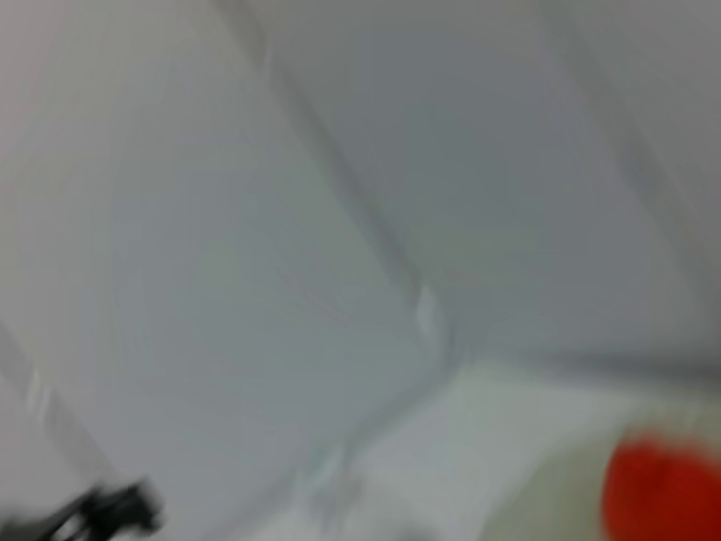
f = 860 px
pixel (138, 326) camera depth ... 90 centimeters
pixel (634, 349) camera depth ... 75 centimeters
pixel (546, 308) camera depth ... 82 centimeters
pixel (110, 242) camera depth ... 89 centimeters
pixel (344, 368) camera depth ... 98 centimeters
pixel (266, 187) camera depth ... 95 centimeters
